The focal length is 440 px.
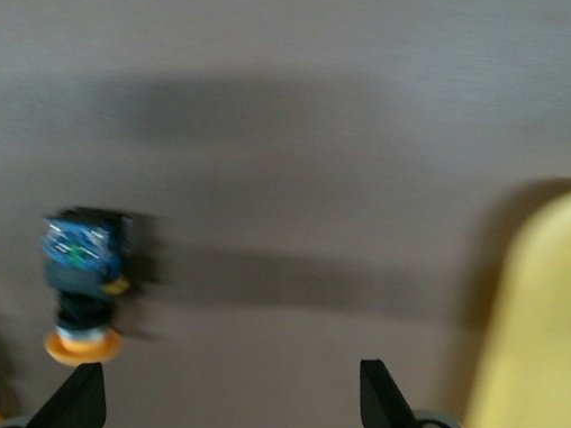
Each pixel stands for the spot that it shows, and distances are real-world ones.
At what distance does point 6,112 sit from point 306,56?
167mm

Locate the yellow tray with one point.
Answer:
(563, 333)

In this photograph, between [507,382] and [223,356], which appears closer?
[507,382]

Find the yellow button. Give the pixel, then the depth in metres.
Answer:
(84, 288), 0.221 metres

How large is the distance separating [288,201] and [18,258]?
170mm

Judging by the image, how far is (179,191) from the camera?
230 millimetres

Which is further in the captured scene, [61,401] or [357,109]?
[357,109]

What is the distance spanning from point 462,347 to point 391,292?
0.047m

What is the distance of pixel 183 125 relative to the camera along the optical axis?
22.0cm

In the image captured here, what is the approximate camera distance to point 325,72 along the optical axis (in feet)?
0.672

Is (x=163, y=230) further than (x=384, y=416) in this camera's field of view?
Yes

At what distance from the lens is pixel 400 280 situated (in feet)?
0.742

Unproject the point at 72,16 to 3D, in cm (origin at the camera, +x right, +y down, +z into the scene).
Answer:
(-10.8, -10.0, 21.2)

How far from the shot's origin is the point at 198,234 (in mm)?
235

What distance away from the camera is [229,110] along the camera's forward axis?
0.215 meters

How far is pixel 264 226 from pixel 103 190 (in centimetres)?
9.2

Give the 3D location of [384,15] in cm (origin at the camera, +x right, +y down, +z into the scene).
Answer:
(4.4, -8.9, 19.5)

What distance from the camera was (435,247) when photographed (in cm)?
21.9

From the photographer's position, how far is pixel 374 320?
234mm
